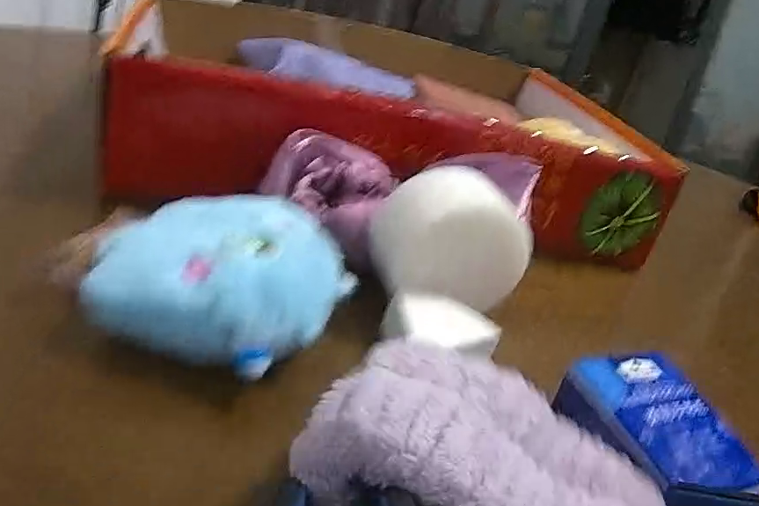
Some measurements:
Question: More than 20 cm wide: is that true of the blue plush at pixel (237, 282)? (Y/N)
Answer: N

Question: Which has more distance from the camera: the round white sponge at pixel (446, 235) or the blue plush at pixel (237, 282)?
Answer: The round white sponge, it's more distant.

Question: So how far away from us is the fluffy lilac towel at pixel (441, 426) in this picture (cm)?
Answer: Estimated at 14.6 cm.

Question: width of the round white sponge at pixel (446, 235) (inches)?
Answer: Maybe 2.6 in.

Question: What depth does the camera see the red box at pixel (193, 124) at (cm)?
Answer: Around 27.9 cm.

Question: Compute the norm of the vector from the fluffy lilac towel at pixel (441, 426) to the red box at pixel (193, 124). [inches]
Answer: They're about 7.8 in apart.

